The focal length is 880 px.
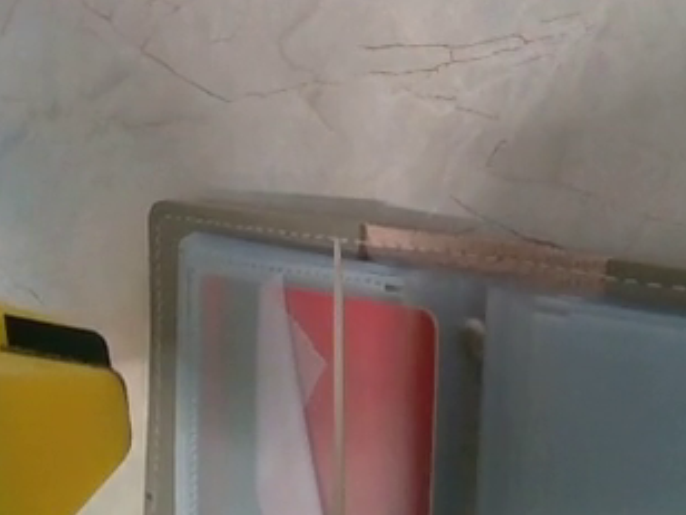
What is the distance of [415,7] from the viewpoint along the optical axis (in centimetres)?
14.4

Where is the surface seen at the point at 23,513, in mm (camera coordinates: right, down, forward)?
(-47, 38, 128)

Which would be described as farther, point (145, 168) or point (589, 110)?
point (145, 168)

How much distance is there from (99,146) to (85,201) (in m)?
0.015

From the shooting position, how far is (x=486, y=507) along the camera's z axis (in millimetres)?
141

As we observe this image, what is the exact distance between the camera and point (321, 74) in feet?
0.519

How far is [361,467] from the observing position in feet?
0.514

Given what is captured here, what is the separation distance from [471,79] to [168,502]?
0.119 metres

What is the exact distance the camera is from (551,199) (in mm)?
131

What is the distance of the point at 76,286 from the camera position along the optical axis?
21.6cm

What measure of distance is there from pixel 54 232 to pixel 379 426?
0.362 feet

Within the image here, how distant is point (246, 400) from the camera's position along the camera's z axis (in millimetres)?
177

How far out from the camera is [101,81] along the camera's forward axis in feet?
0.665

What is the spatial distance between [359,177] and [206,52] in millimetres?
48

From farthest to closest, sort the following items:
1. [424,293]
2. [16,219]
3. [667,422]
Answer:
[16,219]
[424,293]
[667,422]

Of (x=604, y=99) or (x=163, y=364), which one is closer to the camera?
(x=604, y=99)

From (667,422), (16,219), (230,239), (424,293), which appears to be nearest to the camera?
(667,422)

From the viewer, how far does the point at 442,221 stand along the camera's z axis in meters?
0.144

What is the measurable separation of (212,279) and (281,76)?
4.5 cm

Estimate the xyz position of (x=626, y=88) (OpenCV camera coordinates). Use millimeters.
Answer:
(39, -24, 122)

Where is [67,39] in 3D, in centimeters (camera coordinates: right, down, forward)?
(-6.7, -5.3, 21.0)

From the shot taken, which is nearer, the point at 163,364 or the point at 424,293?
the point at 424,293

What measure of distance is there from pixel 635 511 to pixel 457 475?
29mm
